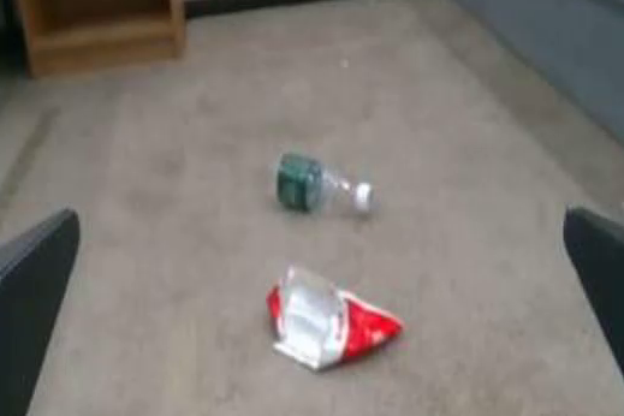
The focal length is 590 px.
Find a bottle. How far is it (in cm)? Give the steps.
Location: (308, 185)
Opposite edges: (277, 182), (370, 186)
Span in the image = √((370 − 277)² + (186 − 182)²) = 93 px
Real span ≈ 14.4 cm
Depth = focal length × real span ÷ span in the image = 590 × 14.4 ÷ 93 = 91.4 cm
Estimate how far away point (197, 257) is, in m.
0.859
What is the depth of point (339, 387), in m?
0.646
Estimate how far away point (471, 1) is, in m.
1.590
